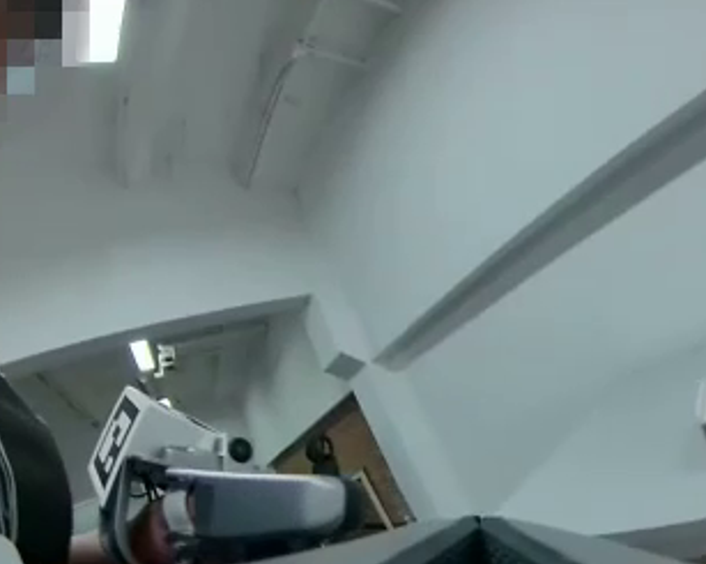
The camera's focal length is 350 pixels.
What distance is pixel (665, 353) from the camera at (meters)? Roughly is fine.
=> 0.9 meters
What distance is pixel (265, 362) from the camera at (meters)? Roughly is fine.
=> 4.5 meters
What distance is pixel (334, 293) from the camera at (meters)? Roughly is fine.
=> 2.5 meters
What distance is pixel (385, 169) from the camera at (meters)? Roughly is fine.
=> 2.0 meters
